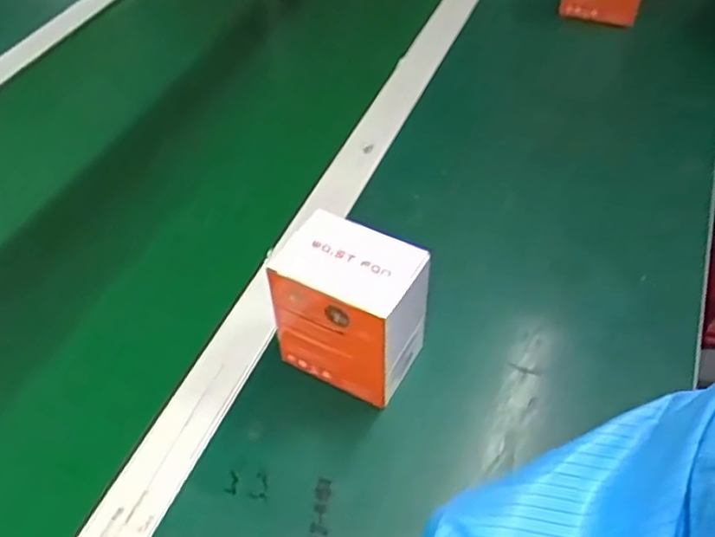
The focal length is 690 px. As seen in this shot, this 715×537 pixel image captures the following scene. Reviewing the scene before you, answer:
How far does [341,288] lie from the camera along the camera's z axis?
0.42 metres

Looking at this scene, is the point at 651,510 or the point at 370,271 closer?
the point at 651,510

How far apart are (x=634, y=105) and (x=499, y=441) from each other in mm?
627

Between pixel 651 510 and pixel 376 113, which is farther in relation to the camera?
pixel 376 113

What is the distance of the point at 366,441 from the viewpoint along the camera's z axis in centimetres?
46.0

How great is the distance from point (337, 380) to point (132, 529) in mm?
160

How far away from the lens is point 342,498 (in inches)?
17.18

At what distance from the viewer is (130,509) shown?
436 millimetres

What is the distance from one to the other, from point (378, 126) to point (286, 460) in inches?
33.25

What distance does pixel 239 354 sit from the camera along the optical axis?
1.677 ft

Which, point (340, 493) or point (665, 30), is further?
point (665, 30)

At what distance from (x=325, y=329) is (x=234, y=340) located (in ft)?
0.36

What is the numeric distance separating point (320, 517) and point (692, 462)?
235 mm

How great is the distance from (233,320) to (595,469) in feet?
1.03

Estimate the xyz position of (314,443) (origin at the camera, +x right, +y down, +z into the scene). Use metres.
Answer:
(-0.029, 0.116, 0.460)

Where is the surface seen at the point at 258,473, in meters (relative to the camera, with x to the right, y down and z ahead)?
(-0.065, 0.133, 0.450)

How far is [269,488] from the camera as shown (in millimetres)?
444

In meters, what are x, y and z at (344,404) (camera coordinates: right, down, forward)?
(-0.009, 0.095, 0.481)

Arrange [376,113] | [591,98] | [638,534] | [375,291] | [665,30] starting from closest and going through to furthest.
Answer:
[638,534] → [375,291] → [665,30] → [591,98] → [376,113]

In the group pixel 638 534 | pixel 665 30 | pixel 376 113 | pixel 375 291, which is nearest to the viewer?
pixel 638 534

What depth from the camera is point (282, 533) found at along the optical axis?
1.391 ft

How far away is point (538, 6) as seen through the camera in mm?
760

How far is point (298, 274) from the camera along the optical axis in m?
0.43
